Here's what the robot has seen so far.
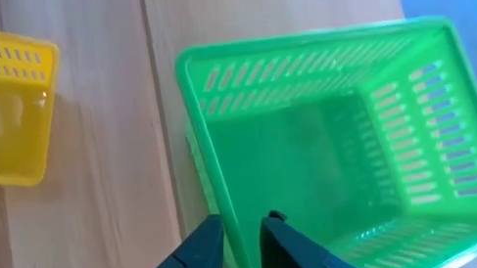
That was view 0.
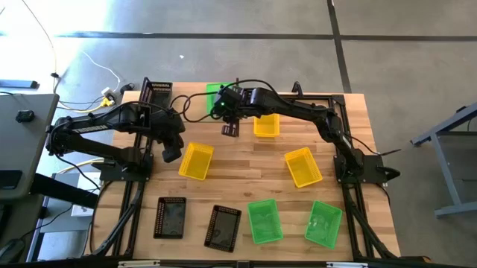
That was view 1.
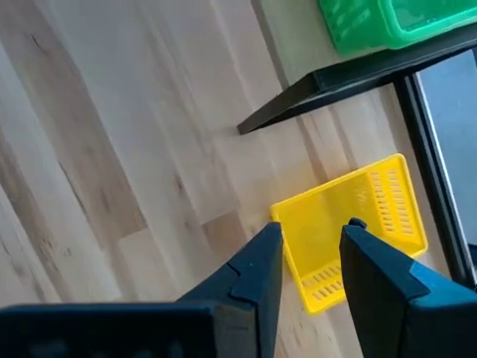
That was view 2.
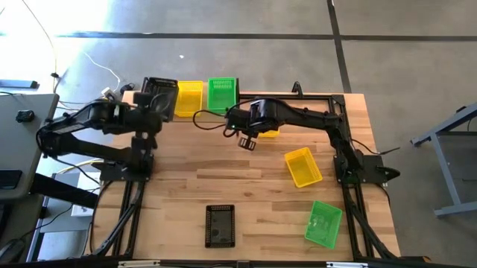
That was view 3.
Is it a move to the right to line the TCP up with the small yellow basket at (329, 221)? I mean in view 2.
yes
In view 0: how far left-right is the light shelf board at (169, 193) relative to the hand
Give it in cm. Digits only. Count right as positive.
-5.4
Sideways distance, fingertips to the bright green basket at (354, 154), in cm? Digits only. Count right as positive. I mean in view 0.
14.2
